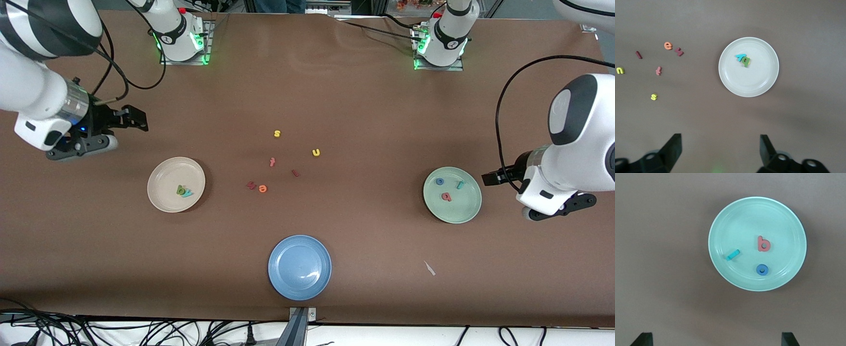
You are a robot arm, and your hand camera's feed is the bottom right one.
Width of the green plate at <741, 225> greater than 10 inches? no
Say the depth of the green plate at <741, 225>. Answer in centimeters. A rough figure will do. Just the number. 45
